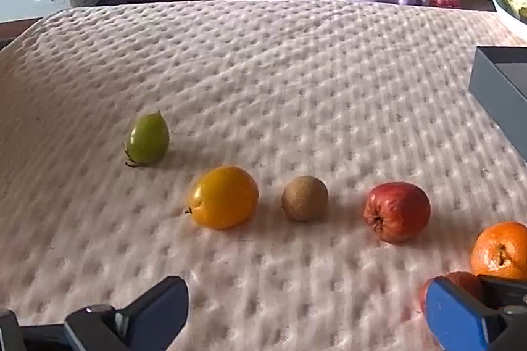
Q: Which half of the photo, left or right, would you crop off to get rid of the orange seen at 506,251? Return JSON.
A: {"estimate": "right"}
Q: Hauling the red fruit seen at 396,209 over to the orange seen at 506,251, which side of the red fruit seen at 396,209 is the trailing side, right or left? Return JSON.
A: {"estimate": "left"}
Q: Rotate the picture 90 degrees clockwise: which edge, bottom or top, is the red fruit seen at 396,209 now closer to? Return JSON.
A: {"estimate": "bottom"}
